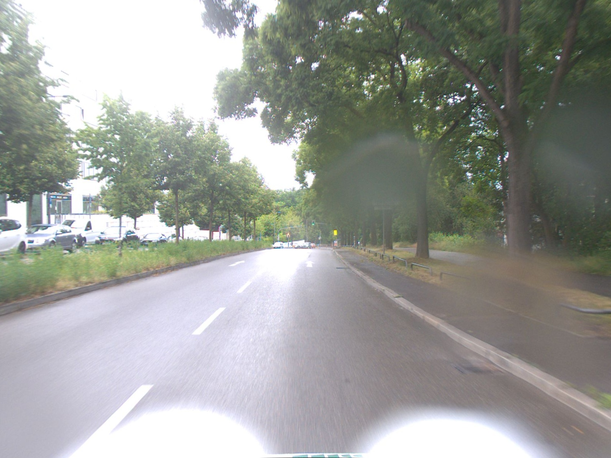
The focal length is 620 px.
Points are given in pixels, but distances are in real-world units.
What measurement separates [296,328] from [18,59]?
7690 millimetres

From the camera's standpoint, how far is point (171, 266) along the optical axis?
74.1 ft

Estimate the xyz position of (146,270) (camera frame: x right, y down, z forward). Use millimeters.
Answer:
(-5052, 1272, 19659)

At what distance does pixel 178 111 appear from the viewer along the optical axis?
29.2m

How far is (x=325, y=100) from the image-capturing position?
72.6 feet

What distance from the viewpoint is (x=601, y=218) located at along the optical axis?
22611 mm

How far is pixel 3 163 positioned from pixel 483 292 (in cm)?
954

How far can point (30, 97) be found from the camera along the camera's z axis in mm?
11972

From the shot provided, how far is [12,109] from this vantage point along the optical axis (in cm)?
1142

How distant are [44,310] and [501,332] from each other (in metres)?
8.22

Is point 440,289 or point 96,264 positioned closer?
point 440,289

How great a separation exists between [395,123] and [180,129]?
11980mm

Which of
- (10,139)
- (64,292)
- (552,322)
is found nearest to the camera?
(552,322)

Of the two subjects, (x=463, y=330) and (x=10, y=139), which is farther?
(x=10, y=139)

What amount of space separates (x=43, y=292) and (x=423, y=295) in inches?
310

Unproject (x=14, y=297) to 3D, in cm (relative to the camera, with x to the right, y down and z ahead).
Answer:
(-531, 119, 1128)

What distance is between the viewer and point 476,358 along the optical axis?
740 centimetres

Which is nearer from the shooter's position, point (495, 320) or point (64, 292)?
point (495, 320)

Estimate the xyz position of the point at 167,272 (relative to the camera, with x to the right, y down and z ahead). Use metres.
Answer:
(-4.73, 1.43, 21.20)

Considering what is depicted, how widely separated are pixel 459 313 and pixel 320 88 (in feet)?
46.3

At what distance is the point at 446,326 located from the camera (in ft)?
31.0

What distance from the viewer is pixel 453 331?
29.5 ft

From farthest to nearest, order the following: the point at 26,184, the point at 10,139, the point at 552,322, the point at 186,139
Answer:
1. the point at 26,184
2. the point at 186,139
3. the point at 10,139
4. the point at 552,322
